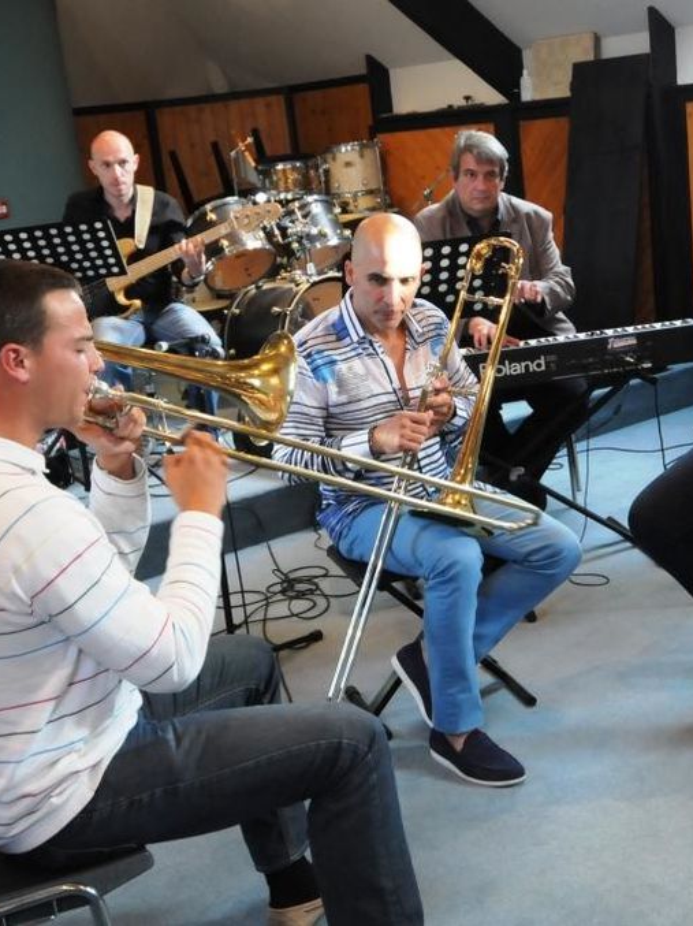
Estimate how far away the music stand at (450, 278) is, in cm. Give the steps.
Endpoints: (420, 281), (506, 281)
Actual span ≈ 26.3 cm
Span in the image = 506 − 420 = 86 px
Focal length ≈ 1260 px
Distance from the camera = focal length × actual span ÷ span in the image = 1260 × 26.3 ÷ 86 = 385.3 cm
